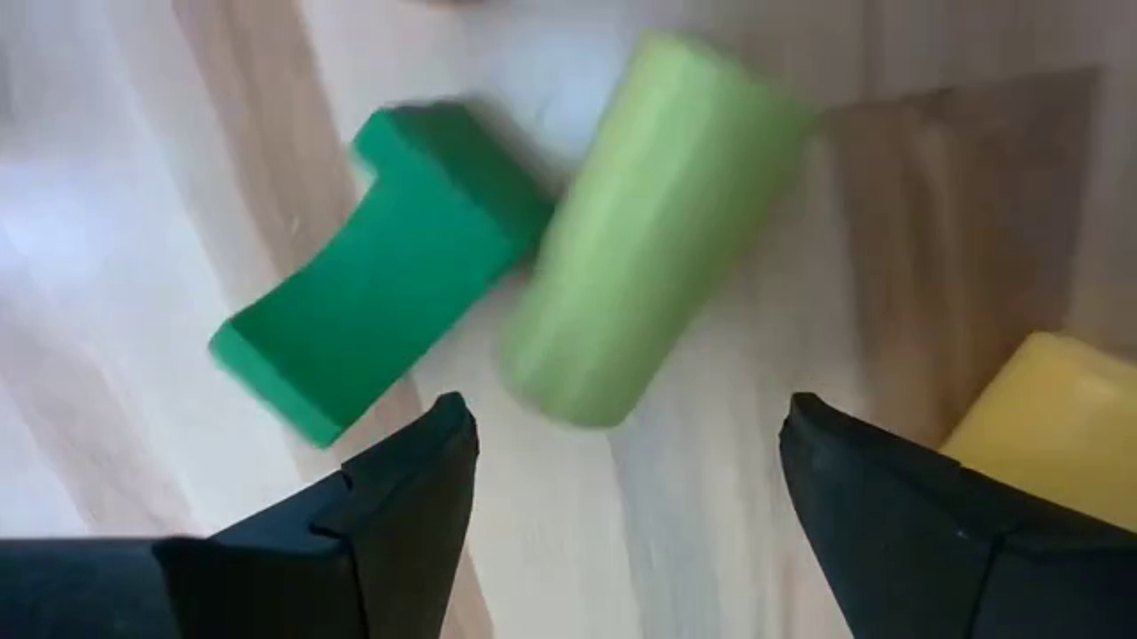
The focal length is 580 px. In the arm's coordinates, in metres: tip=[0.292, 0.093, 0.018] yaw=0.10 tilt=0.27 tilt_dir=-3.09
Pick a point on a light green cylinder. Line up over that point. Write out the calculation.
Light green cylinder: pixel (649, 231)
Going straight down, the gripper lands at: (639, 394)
Offset right in the picture ≈ 0.005 m
Offset up in the picture ≈ 0.040 m
Picture right, in the arm's axes = (cos(yaw), sin(yaw)) = (cos(0.10), sin(0.10)) = (0.995, 0.100)
Picture up, in the arm's axes = (-sin(yaw), cos(yaw)) = (-0.100, 0.995)
Move = offset right * picture right + offset up * picture up = 0.005 * (0.995, 0.100) + 0.040 * (-0.100, 0.995) = (0.001, 0.040) m
Target = tip + move = (0.292, 0.093) + (0.001, 0.040) = (0.293, 0.133) m
Distance to move = sqrt(0.001^2 + 0.040^2) = 0.040 m
Lined up already (within 0.02 m)? 0.040 >= 0.02, so no
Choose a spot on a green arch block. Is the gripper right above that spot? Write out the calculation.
Green arch block: pixel (372, 291)
Going straight down, the gripper lands at: (639, 394)
Offset right in the picture ≈ -0.040 m
Offset up in the picture ≈ 0.028 m
Picture right, in the arm's axes = (cos(yaw), sin(yaw)) = (cos(0.10), sin(0.10)) = (0.995, 0.100)
Picture up, in the arm's axes = (-sin(yaw), cos(yaw)) = (-0.100, 0.995)
Move = offset right * picture right + offset up * picture up = -0.040 * (0.995, 0.100) + 0.028 * (-0.100, 0.995) = (-0.043, 0.024) m
Target = tip + move = (0.292, 0.093) + (-0.043, 0.024) = (0.249, 0.117) m
Distance to move = sqrt((-0.043)^2 + 0.024^2) = 0.049 m
Lined up (within 0.02 m)? 0.049 >= 0.02, so no
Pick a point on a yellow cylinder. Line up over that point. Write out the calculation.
Yellow cylinder: pixel (1049, 426)
Going straight down, the gripper lands at: (639, 394)
Offset right in the picture ≈ 0.068 m
Offset up in the picture ≈ 0.008 m (measured parallel to the ground, though from here the point appears below the landing spot)
Picture right, in the arm's axes = (cos(yaw), sin(yaw)) = (cos(0.10), sin(0.10)) = (0.995, 0.100)
Picture up, in the arm's axes = (-sin(yaw), cos(yaw)) = (-0.100, 0.995)
Move = offset right * picture right + offset up * picture up = 0.068 * (0.995, 0.100) + 0.008 * (-0.100, 0.995) = (0.067, 0.015) m
Target = tip + move = (0.292, 0.093) + (0.067, 0.015) = (0.359, 0.108) m
Distance to move = sqrt(0.067^2 + 0.015^2) = 0.069 m
Lined up already (within 0.02 m)? 0.069 >= 0.02, so no
